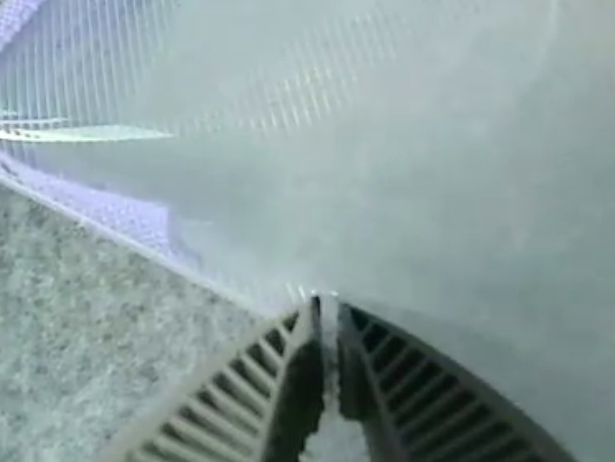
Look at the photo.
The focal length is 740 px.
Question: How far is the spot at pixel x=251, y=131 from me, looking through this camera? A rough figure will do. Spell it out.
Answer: Sixteen centimetres

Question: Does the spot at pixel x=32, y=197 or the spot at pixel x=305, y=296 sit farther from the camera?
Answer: The spot at pixel x=32, y=197

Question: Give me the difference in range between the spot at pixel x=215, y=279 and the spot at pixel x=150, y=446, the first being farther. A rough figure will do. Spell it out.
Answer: Six centimetres

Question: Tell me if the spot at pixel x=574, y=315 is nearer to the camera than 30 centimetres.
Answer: Yep

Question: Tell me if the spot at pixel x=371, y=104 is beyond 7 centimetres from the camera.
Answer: Yep

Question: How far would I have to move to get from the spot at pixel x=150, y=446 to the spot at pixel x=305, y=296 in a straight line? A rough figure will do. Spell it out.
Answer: Six centimetres

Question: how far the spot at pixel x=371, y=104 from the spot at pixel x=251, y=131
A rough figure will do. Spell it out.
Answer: Three centimetres

